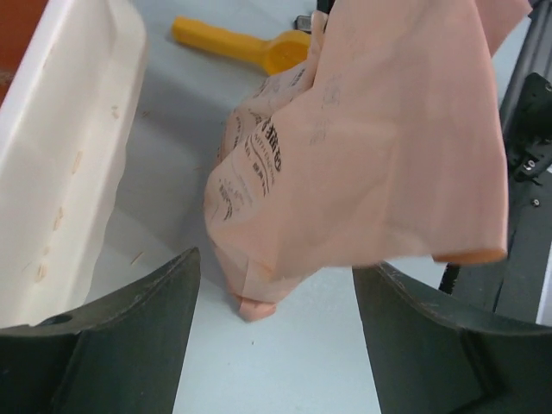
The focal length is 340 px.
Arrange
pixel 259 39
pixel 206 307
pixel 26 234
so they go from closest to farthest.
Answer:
pixel 26 234
pixel 206 307
pixel 259 39

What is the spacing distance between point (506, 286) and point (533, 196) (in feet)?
0.480

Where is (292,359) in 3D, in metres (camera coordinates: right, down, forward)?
(0.014, 0.147, 0.331)

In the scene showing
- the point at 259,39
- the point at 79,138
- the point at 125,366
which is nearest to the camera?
the point at 125,366

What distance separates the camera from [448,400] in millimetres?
69

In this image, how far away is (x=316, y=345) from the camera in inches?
13.44

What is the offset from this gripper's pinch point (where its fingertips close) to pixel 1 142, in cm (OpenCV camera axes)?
(-13.3, -5.0, 1.2)

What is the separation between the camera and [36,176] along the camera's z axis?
0.185 meters

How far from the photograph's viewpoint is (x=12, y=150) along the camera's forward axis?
16.4cm

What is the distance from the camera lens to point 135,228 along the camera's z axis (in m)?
0.327

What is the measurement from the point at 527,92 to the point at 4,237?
0.659 meters

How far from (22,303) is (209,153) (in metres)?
0.224

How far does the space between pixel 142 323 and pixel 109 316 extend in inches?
0.45

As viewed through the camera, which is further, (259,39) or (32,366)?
(259,39)

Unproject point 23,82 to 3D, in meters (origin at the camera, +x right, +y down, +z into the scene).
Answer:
(-0.132, -0.066, 0.172)

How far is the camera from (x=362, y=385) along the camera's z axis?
1.123ft

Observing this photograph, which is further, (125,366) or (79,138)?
(79,138)

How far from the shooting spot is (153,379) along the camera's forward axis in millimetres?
94

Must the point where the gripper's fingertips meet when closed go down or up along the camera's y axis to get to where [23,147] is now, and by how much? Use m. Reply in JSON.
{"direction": "up", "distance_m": 0.050}

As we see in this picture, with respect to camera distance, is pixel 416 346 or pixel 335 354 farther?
pixel 335 354

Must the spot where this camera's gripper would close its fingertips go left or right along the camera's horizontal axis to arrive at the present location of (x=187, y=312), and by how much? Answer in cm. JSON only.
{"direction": "left", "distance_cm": 3.3}

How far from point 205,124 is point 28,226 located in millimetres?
226

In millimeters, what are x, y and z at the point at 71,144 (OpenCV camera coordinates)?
(-133, -42, 213)

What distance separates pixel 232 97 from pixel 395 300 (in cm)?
35.0

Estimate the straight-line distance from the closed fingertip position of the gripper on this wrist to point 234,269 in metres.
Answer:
0.146

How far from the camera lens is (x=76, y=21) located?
19.9 cm

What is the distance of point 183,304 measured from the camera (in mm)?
122
